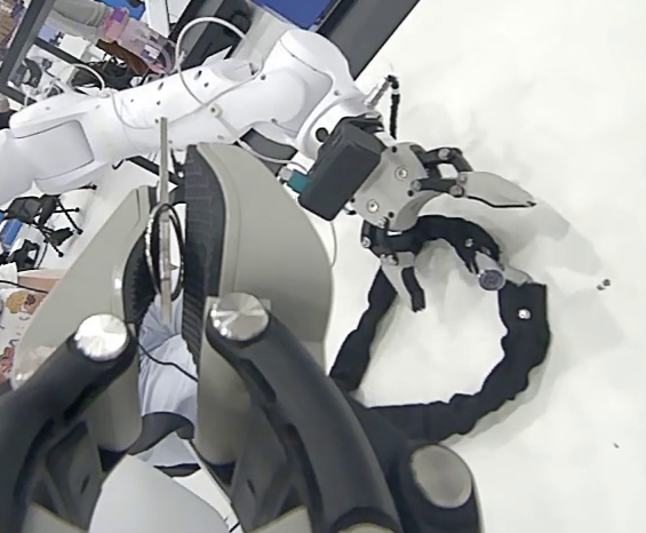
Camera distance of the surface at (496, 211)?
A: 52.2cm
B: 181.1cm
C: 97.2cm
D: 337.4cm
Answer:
A
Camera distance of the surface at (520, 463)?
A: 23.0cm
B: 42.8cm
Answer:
B
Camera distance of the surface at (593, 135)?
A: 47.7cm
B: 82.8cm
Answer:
A
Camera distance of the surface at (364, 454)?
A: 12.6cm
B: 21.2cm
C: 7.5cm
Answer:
C
